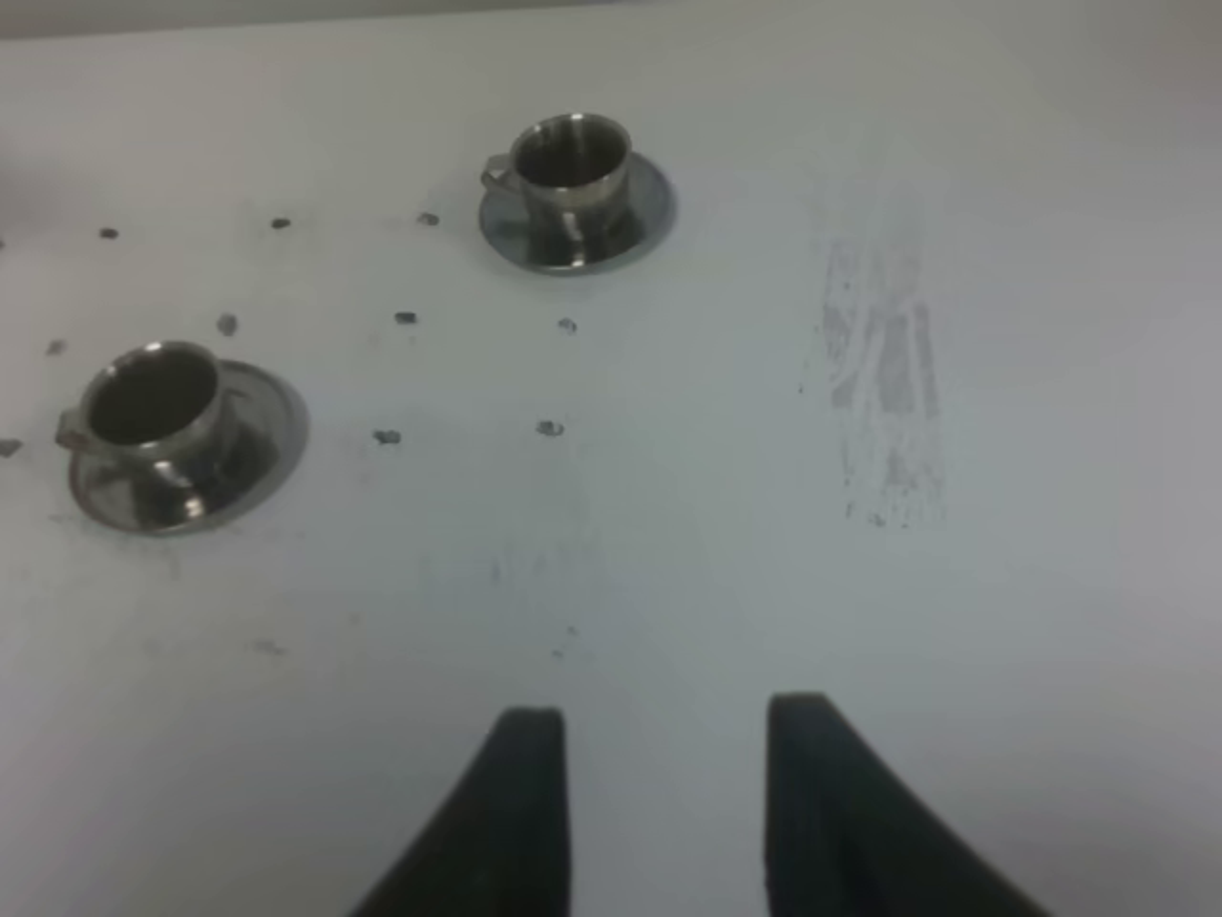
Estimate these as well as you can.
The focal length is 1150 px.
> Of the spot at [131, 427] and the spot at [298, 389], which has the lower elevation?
spot at [298, 389]
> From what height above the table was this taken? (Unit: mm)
361
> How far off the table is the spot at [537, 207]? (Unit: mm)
27
